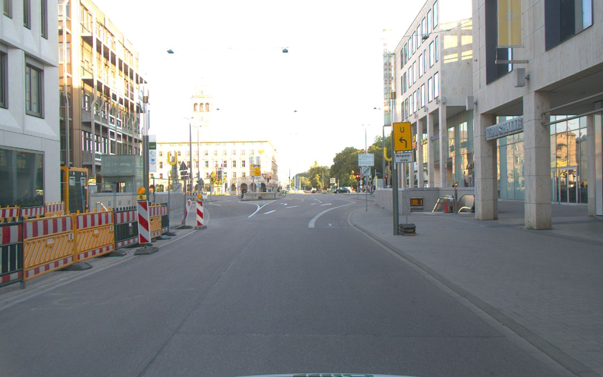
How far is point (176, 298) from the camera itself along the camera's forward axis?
6973mm

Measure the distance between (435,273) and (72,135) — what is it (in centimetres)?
4753

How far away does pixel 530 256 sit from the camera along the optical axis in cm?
1040

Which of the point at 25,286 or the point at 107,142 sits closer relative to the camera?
the point at 25,286

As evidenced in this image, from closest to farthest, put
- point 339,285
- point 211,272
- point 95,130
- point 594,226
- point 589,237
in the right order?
1. point 339,285
2. point 211,272
3. point 589,237
4. point 594,226
5. point 95,130

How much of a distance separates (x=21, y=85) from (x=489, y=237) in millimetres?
17068

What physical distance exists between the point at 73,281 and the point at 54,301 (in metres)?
1.79

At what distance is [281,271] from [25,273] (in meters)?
4.18

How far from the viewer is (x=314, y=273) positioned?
906 cm

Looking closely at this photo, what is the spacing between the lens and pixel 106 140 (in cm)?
5732

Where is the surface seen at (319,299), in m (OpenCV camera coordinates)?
(0.17, 1.49, 6.97)

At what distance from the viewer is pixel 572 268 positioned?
29.2 ft

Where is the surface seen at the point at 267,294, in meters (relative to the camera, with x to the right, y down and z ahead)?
(-0.56, 1.48, 7.19)

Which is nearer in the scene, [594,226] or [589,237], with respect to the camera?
[589,237]

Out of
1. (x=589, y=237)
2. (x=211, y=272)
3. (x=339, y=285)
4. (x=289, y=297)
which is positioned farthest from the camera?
(x=589, y=237)

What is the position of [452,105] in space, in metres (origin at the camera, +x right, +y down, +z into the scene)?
(14.76, -7.74, 51.32)

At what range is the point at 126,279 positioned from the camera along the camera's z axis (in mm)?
8850

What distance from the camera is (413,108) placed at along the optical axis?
64.4 metres

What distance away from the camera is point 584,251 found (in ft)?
35.4

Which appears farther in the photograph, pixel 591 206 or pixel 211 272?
pixel 591 206

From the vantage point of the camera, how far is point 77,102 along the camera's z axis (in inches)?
1943

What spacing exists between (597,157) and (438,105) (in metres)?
34.5

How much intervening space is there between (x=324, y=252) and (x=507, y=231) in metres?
6.92
